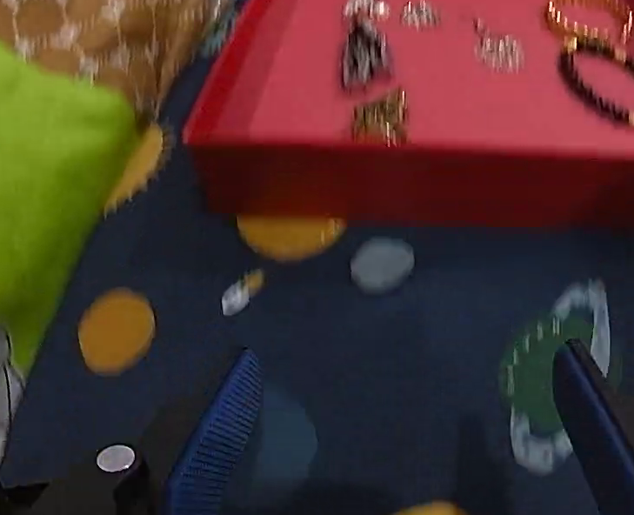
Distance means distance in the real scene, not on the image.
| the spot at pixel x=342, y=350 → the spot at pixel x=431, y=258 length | 0.051 meters |
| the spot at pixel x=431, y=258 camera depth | 0.206 meters |
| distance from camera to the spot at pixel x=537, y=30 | 0.281 meters |
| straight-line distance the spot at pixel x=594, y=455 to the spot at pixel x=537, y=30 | 0.275 meters |
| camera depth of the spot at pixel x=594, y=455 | 0.085 meters |
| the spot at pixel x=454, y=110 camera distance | 0.251 meters |
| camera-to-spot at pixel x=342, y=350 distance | 0.192 meters |
